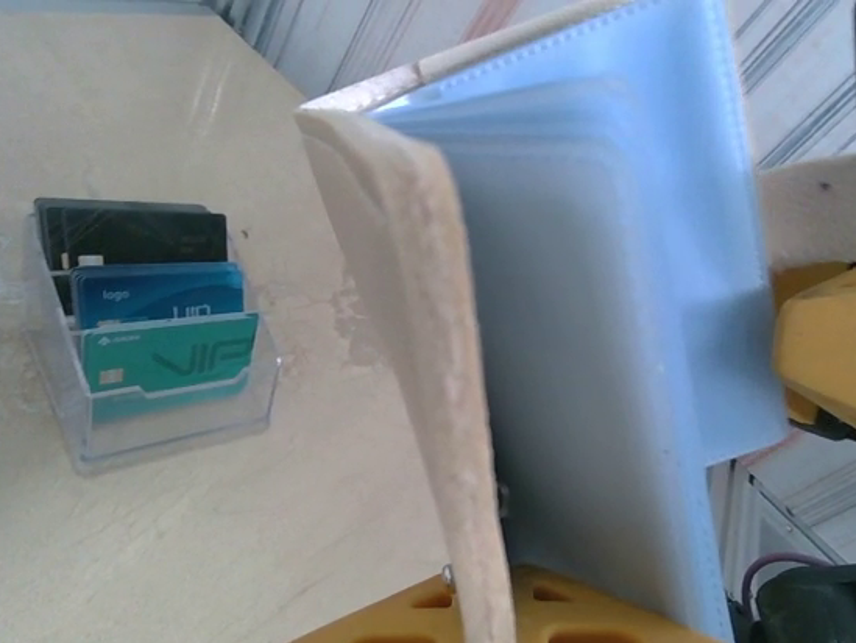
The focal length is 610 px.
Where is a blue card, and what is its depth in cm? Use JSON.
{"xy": [111, 295], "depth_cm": 30.8}
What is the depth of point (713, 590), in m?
0.074
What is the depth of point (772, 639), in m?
0.385
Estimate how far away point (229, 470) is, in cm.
34.8
